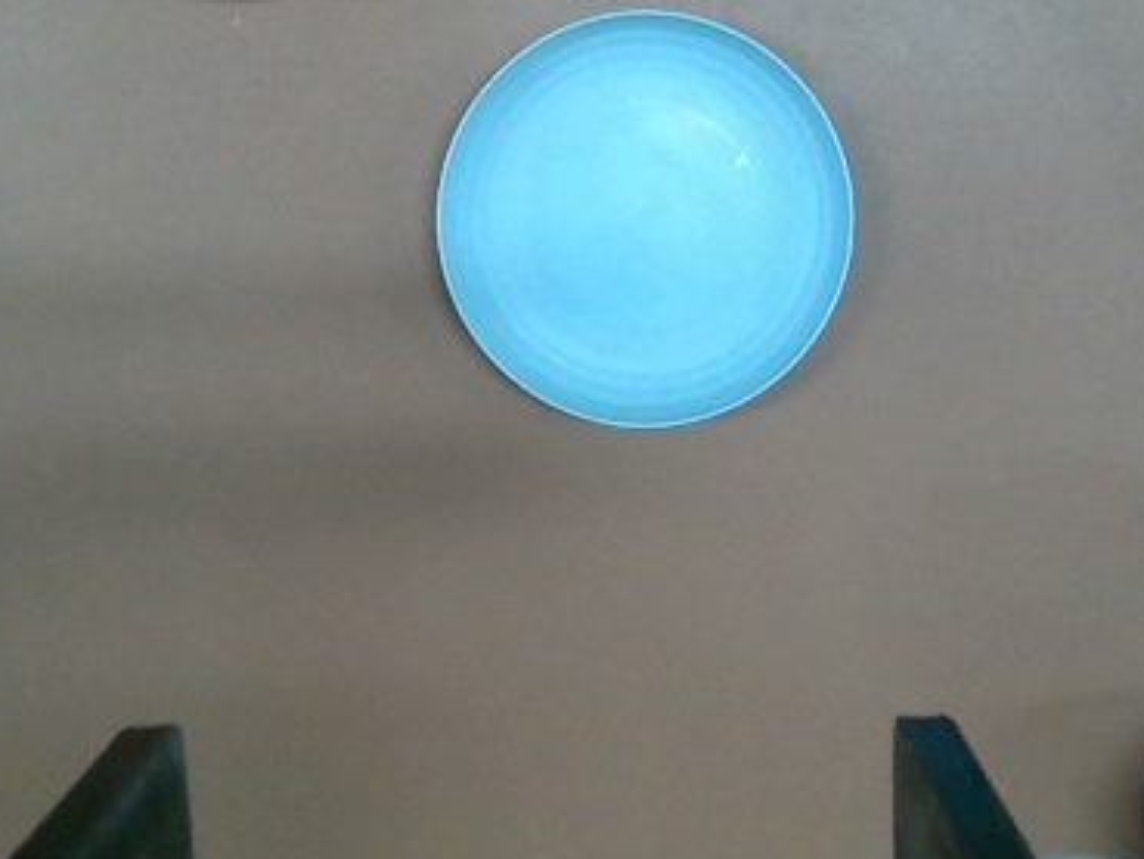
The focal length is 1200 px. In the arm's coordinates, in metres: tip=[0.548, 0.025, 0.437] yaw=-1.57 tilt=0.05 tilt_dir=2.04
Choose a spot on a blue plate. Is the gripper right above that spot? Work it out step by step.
Blue plate: at (649, 221)
Spot straight below the gripper: (630, 299)
Error right in the image ~ 0.010 m
Error up in the image ~ 0.039 m
Image right, in the arm's axes = (cos(yaw), sin(yaw)) = (cos(-1.57), sin(-1.57)) = (0.001, -1.000)
Image up, in the arm's axes = (-sin(yaw), cos(yaw)) = (1.000, 0.001)
Move = error right * image right + error up * image up = 0.010 * (0.001, -1.000) + 0.039 * (1.000, 0.001) = (0.039, -0.010) m
New position = tip + move = (0.548, 0.025) + (0.039, -0.010) = (0.587, 0.015) m
Length of the move = sqrt(0.039**2 + (-0.010)**2) = 0.040 m
Lined up (within 0.02 m)? 0.040 >= 0.02, so no
